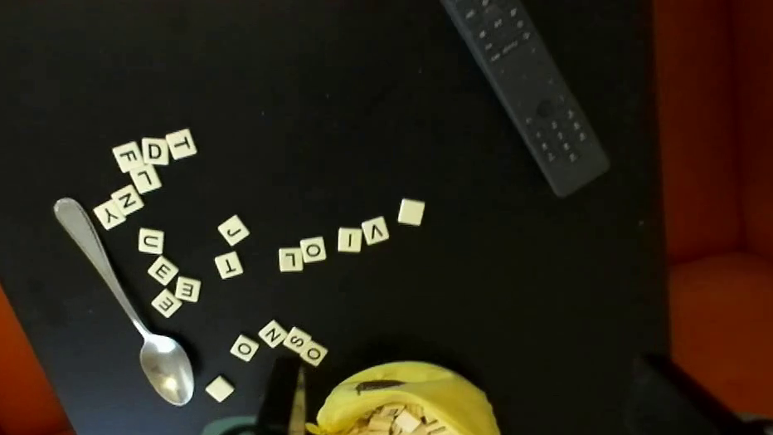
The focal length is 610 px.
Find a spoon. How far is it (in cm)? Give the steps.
Position in the image: (165, 359)
Edges: (62, 198), (188, 400)
Size in the image = √((188 - 62)² + (400 - 198)²) = 238 px
Physical size ≈ 19.3 cm
Depth = focal length × physical size / size in the image = 610 × 19.3 / 238 = 49.5 cm
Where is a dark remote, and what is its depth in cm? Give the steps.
Position in the image: (556, 129)
Edges: (500, 100), (555, 67)
Size in the image = √((555 - 500)² + (100 - 67)²) = 64 px
Physical size ≈ 4.4 cm
Depth = focal length × physical size / size in the image = 610 × 4.4 / 64 = 41.9 cm
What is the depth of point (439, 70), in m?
0.449
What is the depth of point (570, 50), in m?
0.444
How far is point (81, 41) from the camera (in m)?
0.434
